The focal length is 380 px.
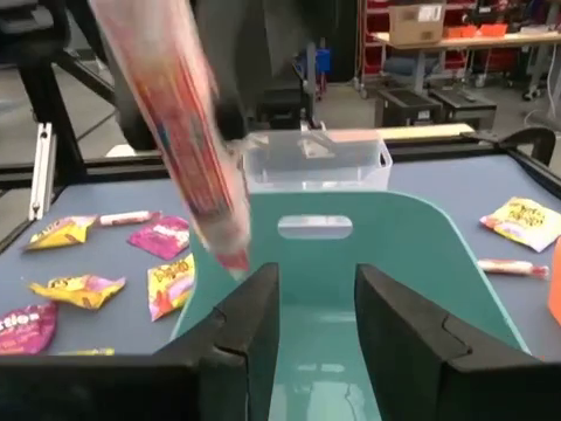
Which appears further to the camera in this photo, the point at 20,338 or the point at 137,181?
the point at 137,181

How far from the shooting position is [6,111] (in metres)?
3.73

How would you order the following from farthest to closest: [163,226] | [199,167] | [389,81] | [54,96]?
1. [389,81]
2. [54,96]
3. [163,226]
4. [199,167]

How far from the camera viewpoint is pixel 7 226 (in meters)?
2.20

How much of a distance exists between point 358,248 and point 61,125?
0.52 metres

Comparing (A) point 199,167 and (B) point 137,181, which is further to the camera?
(B) point 137,181

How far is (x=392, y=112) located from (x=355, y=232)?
2.09 metres

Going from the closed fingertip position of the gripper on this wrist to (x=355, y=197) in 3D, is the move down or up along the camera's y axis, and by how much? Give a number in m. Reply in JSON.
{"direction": "up", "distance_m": 0.030}

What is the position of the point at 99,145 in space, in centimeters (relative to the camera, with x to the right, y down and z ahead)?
(-152.8, -54.9, 321.6)

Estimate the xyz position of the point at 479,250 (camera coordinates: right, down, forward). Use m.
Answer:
(0.221, 0.045, 0.415)

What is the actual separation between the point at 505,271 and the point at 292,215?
23.5 cm

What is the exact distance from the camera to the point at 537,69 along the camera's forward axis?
3.46 meters

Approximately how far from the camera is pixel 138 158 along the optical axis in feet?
2.16

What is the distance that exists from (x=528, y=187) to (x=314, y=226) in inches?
14.56

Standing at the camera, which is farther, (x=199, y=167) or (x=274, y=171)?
(x=274, y=171)

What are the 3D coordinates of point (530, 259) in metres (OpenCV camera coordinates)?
(0.266, 0.052, 0.397)

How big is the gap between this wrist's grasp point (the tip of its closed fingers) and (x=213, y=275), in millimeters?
195

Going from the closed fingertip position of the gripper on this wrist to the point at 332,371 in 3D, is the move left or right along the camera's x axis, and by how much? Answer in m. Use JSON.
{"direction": "right", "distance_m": 0.028}

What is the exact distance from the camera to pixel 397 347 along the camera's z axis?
0.08 m

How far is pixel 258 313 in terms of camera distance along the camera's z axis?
0.07 meters

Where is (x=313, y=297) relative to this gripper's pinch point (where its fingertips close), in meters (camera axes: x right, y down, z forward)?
(0.018, 0.058, 0.226)

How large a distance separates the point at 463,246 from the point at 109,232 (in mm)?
428

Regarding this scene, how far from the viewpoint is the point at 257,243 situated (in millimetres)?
313

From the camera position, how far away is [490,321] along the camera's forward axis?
18.7cm

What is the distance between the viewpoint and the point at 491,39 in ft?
8.53

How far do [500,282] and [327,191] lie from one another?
0.21 m

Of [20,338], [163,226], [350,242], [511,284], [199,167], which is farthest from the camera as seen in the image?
[163,226]
